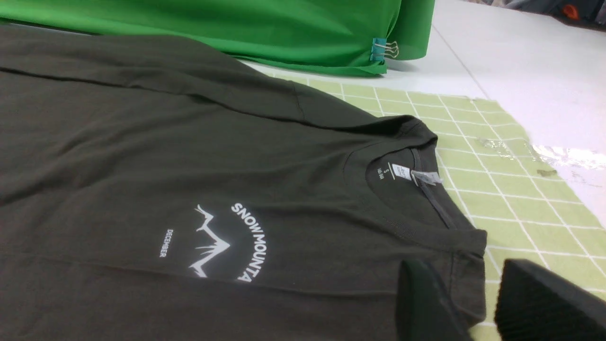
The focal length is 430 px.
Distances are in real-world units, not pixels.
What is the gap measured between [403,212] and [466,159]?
0.140m

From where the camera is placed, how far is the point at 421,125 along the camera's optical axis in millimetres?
497

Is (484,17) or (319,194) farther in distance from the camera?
(484,17)

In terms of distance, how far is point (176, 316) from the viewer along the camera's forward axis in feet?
0.874

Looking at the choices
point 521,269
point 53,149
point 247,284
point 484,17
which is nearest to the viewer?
point 521,269

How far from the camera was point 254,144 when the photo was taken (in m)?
0.446

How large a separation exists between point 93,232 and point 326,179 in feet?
0.664

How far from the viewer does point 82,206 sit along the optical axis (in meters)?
0.333

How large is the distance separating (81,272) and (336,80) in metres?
0.435

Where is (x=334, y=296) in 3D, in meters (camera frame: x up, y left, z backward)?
(-0.081, -0.016, -0.297)

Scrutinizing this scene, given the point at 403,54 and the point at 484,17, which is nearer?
the point at 403,54

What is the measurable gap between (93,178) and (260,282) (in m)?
0.179

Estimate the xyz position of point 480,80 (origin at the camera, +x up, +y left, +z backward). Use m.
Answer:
(0.159, -0.275, -0.701)

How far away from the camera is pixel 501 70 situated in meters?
0.759

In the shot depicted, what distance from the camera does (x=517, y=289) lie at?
0.101m

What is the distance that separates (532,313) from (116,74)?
0.526m

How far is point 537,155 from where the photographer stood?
51.0 cm

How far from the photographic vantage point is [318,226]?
354 millimetres

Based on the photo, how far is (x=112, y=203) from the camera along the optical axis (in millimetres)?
341

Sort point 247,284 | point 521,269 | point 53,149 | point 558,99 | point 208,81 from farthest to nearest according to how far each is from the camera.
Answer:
point 558,99, point 208,81, point 53,149, point 247,284, point 521,269

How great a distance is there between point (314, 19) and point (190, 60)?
19.3cm

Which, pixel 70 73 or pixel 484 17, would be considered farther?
pixel 484 17

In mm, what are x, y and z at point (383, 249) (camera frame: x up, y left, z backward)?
(-57, -57, -343)
